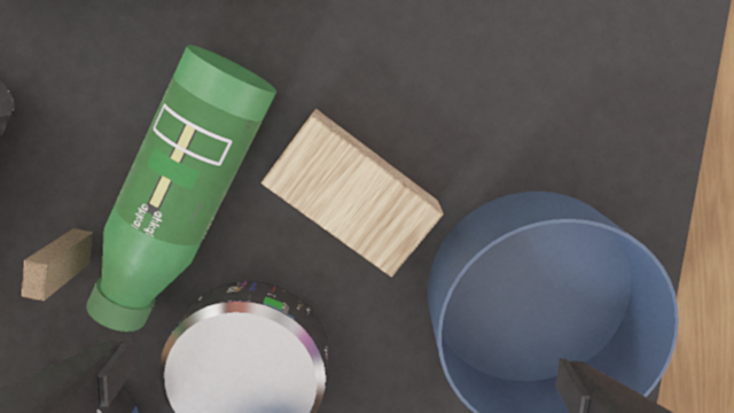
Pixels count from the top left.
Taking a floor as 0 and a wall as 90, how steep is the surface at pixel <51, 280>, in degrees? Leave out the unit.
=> 89
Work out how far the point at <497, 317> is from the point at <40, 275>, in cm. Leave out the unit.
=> 23
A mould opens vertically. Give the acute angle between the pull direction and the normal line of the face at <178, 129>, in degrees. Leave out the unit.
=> 17
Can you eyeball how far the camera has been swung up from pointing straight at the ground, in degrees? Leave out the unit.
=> 15
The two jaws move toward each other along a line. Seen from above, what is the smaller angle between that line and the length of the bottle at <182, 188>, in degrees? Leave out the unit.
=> 64
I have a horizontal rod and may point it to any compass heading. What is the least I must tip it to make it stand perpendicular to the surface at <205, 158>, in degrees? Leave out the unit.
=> 64
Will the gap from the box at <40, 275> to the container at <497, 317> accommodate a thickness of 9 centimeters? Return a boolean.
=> True
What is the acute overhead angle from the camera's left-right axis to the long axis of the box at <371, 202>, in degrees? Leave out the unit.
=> 37
